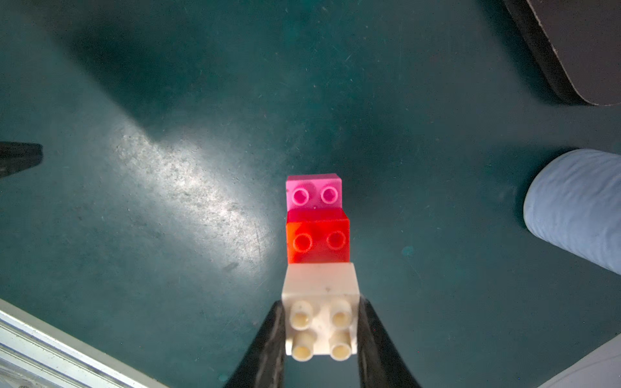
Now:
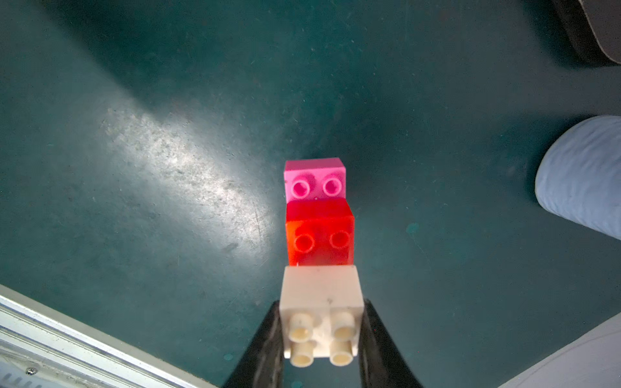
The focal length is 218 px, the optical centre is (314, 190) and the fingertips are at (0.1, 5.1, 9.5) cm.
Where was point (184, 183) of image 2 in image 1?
[190, 204]
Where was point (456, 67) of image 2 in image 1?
[446, 103]
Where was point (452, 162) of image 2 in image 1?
[444, 189]
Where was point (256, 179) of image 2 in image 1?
[258, 202]
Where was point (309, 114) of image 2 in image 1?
[310, 143]
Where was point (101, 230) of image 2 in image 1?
[107, 248]
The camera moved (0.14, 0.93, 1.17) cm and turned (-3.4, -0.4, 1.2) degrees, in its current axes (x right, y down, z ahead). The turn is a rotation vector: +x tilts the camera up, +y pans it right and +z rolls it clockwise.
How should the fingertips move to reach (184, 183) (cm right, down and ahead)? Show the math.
Same point in image 1: (190, 204)
Lens distortion: small, but non-square pixels can throw off triangulation
Estimated depth ≈ 20.7 cm
Right of the camera = (x - centre x) · depth / focal length = (184 - 314) · 20.7 / 218 = -12.3 cm
Down from the camera = (y - centre y) · depth / focal length = (183 - 190) · 20.7 / 218 = -0.7 cm
From the fingertips = (right, down, depth) - fingertips = (-12.3, -0.7, 20.7) - (0.1, 5.1, 9.5) = (-12.4, -5.8, 11.2) cm
Between the fingers? no
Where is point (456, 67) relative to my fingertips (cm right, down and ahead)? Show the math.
Same point in image 1: (446, 103)
Lens distortion: small
With the camera's turn undone = (446, 103) rotated by (3.4, 0.4, -1.2) degrees = (450, 84)
Shift in y = 84 - 67 = 17 px
Pixels from centre = 84 - 190 = -106 px
Depth = (focal length · move down - pixels from centre · move ahead) / shift = (218 · 0.93 - (-106) · 1.17) / 17 = (202.74 - (-124.02)) / 17 = 326.76 / 17 = 19.2 cm
Right of the camera ≈ 12.5 cm
Down from the camera ≈ -10.1 cm
From the fingertips = (right, down, depth) - fingertips = (12.5, -10.1, 19.2) - (0.1, 5.1, 9.5) = (12.4, -15.2, 9.7) cm
Between the fingers? no
